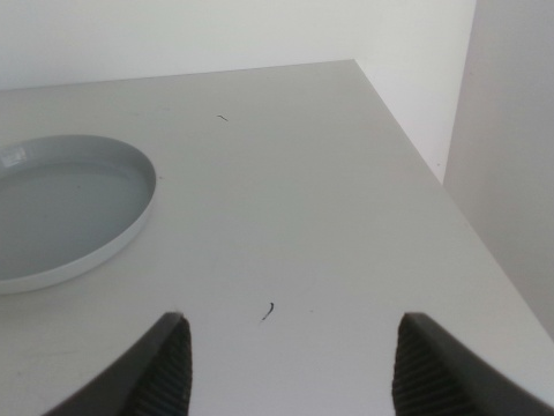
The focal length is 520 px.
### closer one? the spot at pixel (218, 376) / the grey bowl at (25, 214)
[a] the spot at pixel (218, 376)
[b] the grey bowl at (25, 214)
a

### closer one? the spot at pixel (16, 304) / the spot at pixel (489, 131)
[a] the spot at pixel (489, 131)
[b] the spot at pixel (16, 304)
b

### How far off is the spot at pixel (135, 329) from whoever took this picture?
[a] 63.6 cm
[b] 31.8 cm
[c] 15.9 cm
b

